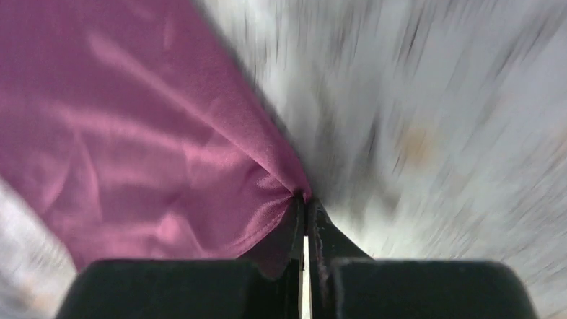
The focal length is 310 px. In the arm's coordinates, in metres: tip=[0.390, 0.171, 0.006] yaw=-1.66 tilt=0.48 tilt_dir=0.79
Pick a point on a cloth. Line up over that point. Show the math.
Cloth: at (149, 162)
Where the gripper would land: (309, 200)
Error right in the picture ~ -0.098 m
Error up in the picture ~ 0.002 m
Picture right, in the arm's axes = (cos(yaw), sin(yaw)) = (cos(-1.66), sin(-1.66)) = (-0.089, -0.996)
Picture up, in the arm's axes = (-sin(yaw), cos(yaw)) = (0.996, -0.089)
Move = error right * picture right + error up * picture up = -0.098 * (-0.089, -0.996) + 0.002 * (0.996, -0.089) = (0.011, 0.097) m
Target = tip + move = (0.390, 0.171) + (0.011, 0.097) = (0.401, 0.268) m
Distance to move = sqrt(0.011**2 + 0.097**2) = 0.098 m
Lined up to begin with (within 0.02 m)? 0.098 >= 0.02, so no
